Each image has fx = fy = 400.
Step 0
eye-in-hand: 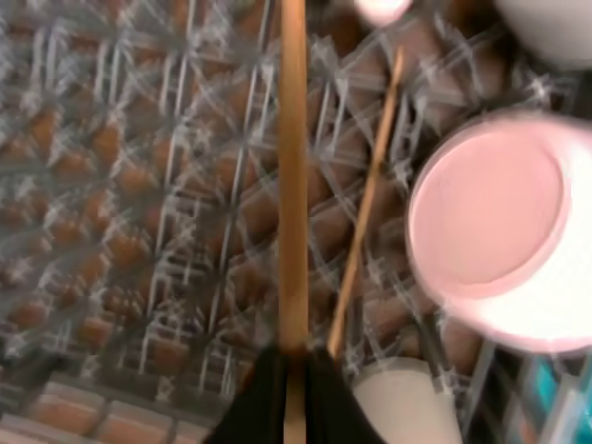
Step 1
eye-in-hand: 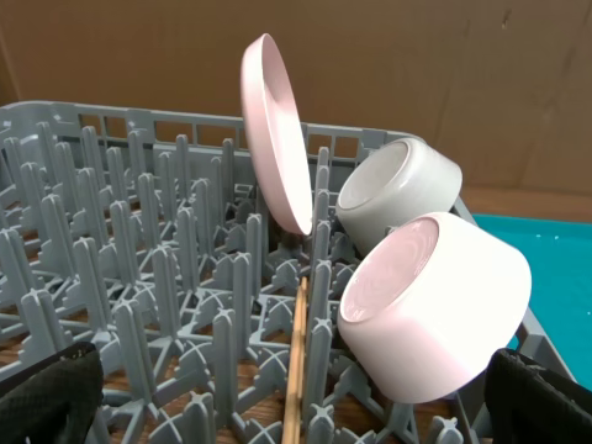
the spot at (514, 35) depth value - 0.504 m
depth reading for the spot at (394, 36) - 0.512 m
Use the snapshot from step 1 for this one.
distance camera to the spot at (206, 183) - 0.362 m
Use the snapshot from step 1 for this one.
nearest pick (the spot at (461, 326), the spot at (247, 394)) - The spot at (461, 326)
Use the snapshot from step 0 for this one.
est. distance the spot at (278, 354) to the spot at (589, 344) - 0.163 m
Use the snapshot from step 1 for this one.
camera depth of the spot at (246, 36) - 0.524 m
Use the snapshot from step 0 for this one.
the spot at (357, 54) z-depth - 0.265 m
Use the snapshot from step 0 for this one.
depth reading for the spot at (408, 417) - 0.243 m
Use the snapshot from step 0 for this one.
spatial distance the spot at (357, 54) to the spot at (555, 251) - 0.175 m
